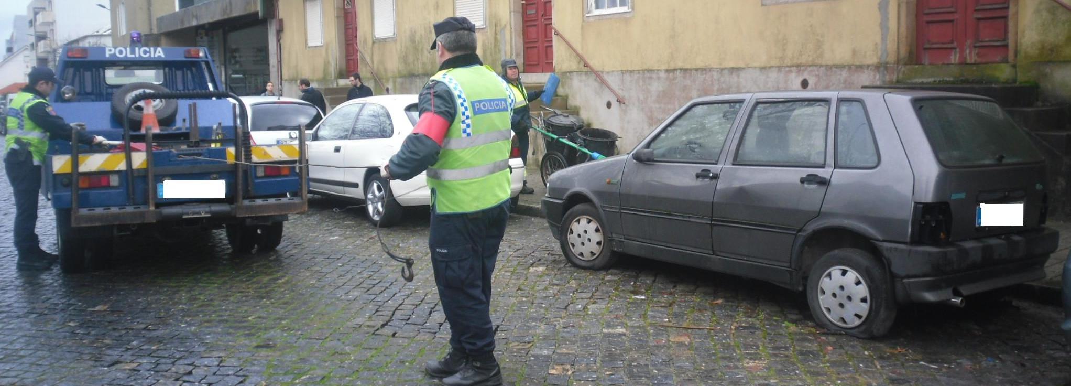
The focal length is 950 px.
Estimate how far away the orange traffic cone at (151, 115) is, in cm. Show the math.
Opposite edges: (150, 99), (150, 131)
True span ~ 25.6 cm
Span in pixels = 131 - 99 = 32 px
Depth = focal length * true span / span in pixels = 950 * 25.6 / 32 = 760.0 cm
